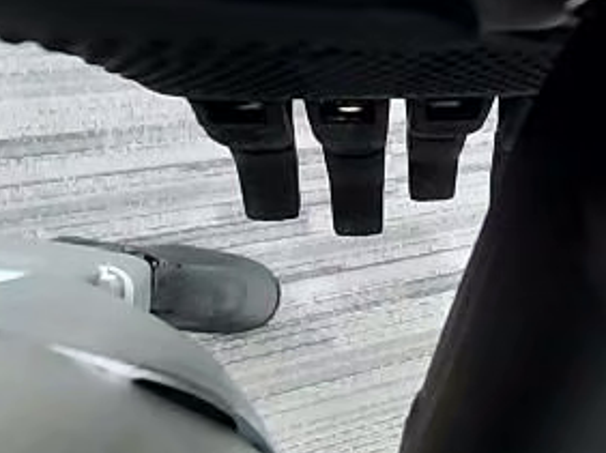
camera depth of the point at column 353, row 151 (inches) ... 6
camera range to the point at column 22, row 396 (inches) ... 5
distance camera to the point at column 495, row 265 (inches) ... 3
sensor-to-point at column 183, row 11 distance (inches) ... 3
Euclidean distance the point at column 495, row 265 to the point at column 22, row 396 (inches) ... 3
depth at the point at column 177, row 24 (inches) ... 3
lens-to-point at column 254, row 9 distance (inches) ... 3
